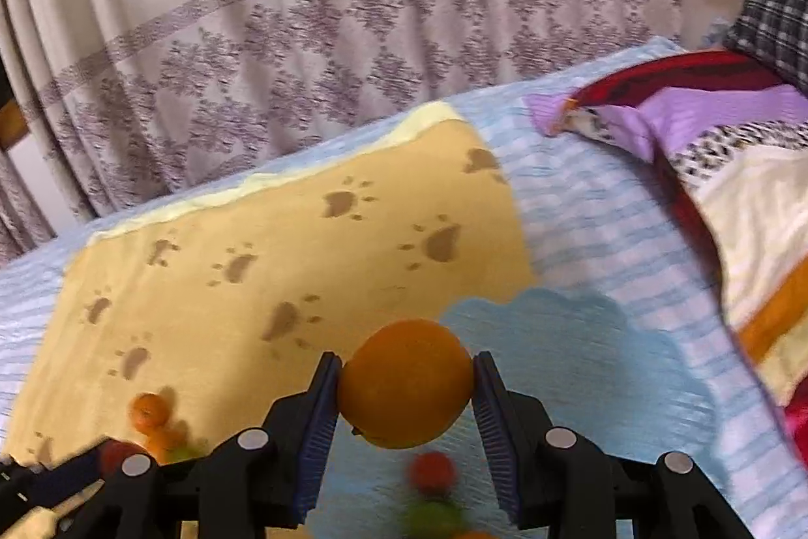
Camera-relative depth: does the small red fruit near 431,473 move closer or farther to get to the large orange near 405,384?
closer
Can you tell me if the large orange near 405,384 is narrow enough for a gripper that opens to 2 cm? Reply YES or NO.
NO.
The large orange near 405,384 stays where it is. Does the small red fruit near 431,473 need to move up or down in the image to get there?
up
